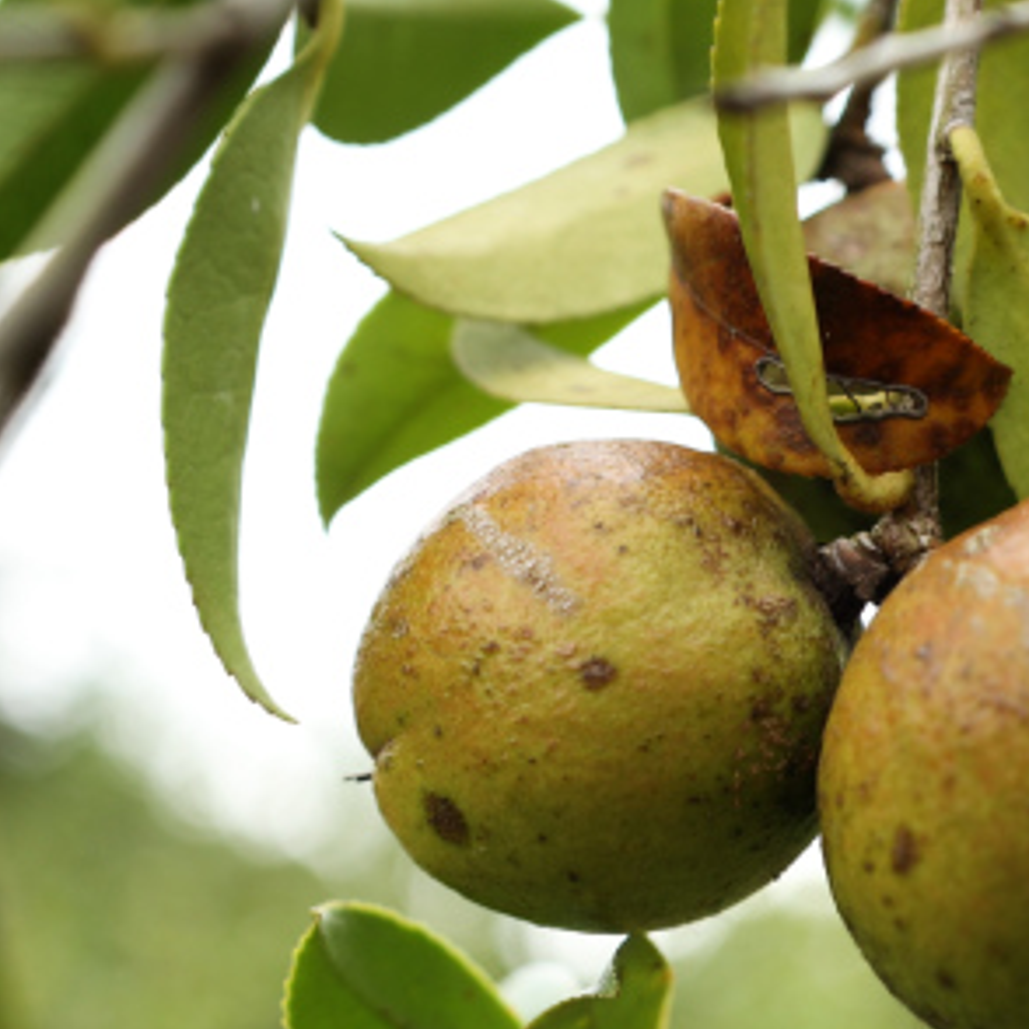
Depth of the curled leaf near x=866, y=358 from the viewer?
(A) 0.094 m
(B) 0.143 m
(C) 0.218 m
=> B
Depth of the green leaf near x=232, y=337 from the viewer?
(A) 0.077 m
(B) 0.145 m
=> B
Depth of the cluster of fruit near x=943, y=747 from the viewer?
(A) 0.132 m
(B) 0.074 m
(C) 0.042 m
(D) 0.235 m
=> A
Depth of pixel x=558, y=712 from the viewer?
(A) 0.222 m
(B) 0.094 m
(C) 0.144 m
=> C
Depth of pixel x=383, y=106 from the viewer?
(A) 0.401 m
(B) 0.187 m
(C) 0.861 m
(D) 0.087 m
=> B
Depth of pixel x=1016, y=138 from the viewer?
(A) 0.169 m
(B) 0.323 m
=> A
